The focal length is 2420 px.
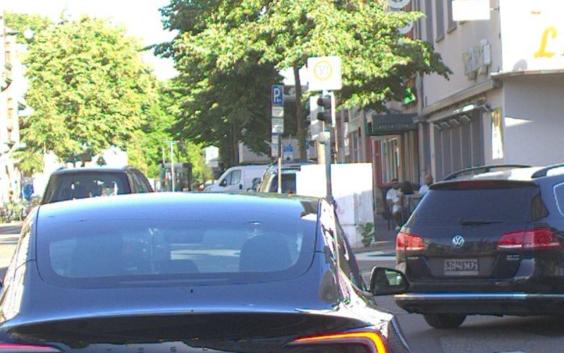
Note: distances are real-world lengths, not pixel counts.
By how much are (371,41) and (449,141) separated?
17.4 metres

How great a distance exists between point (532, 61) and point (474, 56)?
10506 millimetres

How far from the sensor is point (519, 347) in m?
19.7

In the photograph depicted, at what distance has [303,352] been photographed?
8.39 m

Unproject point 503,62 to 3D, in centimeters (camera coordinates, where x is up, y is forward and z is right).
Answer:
(229, 4897, 448)

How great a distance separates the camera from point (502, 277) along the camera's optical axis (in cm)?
2028

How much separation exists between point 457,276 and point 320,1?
29626 millimetres

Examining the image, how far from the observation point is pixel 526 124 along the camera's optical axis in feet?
152

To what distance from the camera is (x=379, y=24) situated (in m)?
49.3

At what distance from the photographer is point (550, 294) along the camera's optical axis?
2014 centimetres

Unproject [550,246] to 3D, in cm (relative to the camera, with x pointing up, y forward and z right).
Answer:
(-57, 2011, 224)

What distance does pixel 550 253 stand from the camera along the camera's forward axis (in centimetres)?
2018

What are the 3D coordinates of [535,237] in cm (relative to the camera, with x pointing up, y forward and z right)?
(-50, 2008, 211)

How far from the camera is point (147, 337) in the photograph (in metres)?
8.28

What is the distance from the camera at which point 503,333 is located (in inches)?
825
